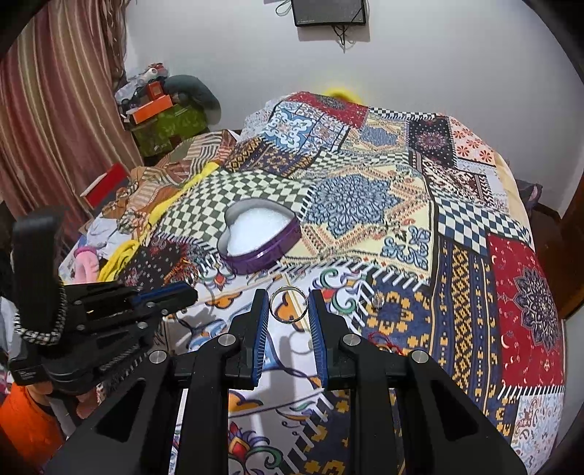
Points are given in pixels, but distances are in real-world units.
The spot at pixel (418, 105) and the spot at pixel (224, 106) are 1.361 meters apart.
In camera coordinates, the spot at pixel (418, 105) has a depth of 0.991 meters.
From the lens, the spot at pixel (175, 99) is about 1.184 meters away.
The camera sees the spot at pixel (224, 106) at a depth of 1.456 meters.
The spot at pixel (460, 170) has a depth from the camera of 0.423 meters.
